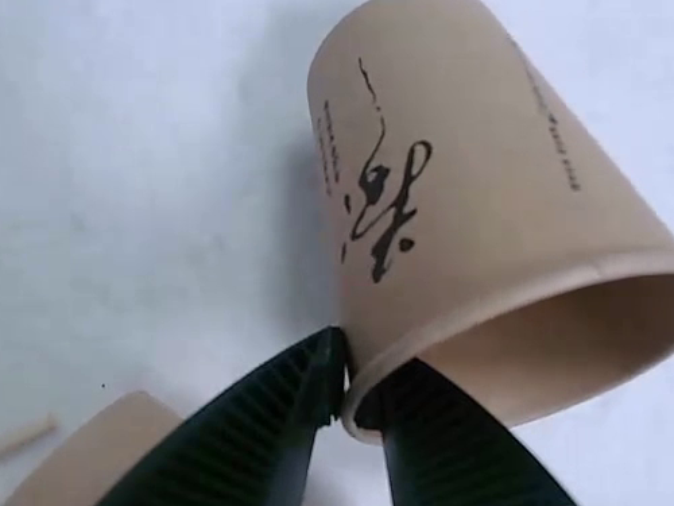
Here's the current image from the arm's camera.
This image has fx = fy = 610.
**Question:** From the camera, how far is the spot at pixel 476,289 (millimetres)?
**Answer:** The spot at pixel 476,289 sits about 98 millimetres away.

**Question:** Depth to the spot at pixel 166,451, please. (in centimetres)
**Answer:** Somewhere near 9.6 centimetres.

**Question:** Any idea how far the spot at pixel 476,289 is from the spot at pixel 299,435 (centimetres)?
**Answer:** Close to 4.0 centimetres.

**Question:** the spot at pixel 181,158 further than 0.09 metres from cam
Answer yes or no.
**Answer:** Yes

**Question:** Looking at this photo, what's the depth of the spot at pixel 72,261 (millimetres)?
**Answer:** About 192 millimetres.

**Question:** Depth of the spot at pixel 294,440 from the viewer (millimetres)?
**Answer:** Roughly 103 millimetres from the viewpoint.

